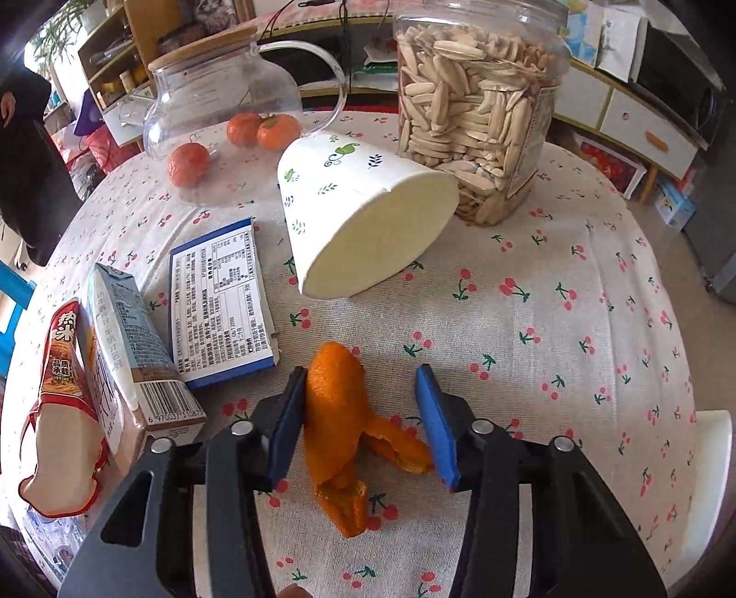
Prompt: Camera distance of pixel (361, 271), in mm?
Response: ~129 mm

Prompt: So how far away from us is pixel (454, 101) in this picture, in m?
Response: ~0.116 m

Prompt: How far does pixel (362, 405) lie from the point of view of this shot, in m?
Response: ~0.101 m

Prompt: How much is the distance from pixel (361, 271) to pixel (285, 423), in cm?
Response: ~7.5 cm

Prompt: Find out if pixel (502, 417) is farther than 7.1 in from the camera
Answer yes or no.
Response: No

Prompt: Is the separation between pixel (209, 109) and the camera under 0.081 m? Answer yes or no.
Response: No

